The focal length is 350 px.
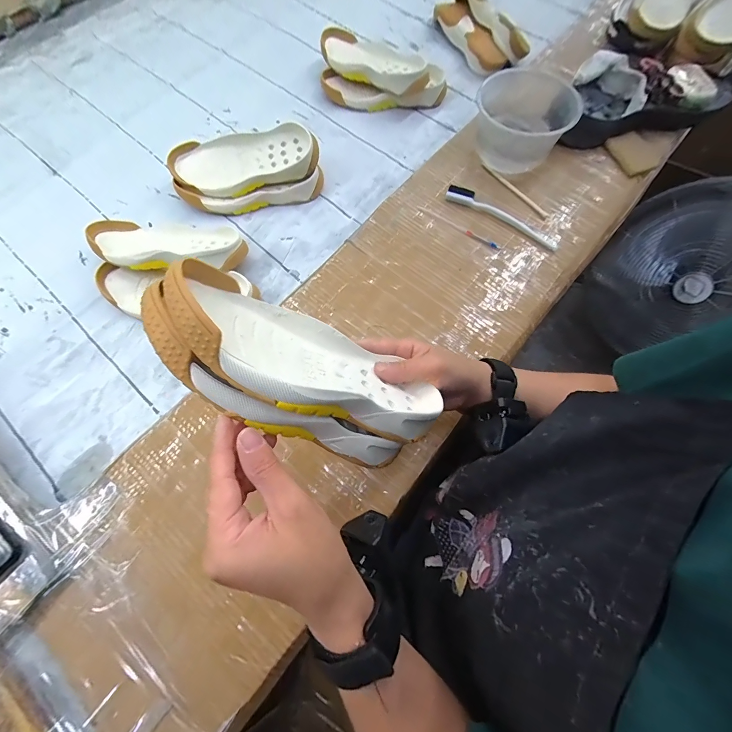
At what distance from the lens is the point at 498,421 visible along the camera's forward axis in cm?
31.6

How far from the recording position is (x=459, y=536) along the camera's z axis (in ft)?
1.093

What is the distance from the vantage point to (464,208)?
1.654ft

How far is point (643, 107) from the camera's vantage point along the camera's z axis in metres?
0.527

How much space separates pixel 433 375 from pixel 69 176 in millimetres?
685

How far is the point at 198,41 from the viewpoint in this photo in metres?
0.704

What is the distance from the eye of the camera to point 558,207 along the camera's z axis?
1.665 feet

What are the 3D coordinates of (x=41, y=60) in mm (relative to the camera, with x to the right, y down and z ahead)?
(-617, -583, 675)

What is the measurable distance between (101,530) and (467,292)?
489 mm

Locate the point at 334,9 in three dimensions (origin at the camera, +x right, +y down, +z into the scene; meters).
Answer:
(-0.068, -0.769, 0.763)

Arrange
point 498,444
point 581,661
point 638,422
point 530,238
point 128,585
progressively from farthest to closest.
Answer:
1. point 530,238
2. point 128,585
3. point 498,444
4. point 638,422
5. point 581,661

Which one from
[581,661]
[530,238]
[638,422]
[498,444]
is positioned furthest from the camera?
[530,238]

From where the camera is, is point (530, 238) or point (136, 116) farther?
point (136, 116)

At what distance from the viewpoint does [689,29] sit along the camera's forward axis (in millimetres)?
558

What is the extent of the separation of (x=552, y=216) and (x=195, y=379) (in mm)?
522

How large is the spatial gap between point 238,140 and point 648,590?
0.664 metres

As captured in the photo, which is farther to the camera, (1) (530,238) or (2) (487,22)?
(2) (487,22)

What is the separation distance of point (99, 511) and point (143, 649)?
137 mm

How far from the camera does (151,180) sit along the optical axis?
570 mm

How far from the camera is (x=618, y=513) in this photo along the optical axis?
193 mm

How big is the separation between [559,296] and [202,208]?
0.528 meters

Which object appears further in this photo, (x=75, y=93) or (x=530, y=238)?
(x=75, y=93)

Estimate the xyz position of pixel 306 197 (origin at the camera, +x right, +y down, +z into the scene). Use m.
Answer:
(-0.092, -0.261, 0.550)
